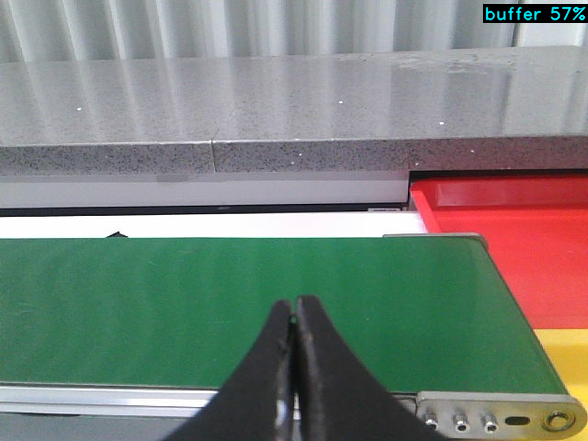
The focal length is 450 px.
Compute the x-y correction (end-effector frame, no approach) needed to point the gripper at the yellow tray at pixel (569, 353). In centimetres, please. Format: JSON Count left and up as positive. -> {"left_cm": -18, "up_cm": -13}
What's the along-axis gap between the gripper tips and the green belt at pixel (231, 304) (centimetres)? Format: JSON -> {"answer_cm": 15}
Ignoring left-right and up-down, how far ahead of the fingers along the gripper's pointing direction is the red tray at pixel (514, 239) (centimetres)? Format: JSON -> {"answer_cm": 34}
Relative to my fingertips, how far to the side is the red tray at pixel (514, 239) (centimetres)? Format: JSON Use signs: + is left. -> {"left_cm": -23}
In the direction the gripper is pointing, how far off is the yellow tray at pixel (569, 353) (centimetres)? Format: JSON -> {"answer_cm": 16}
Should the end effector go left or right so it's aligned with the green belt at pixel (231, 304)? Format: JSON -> {"answer": "left"}
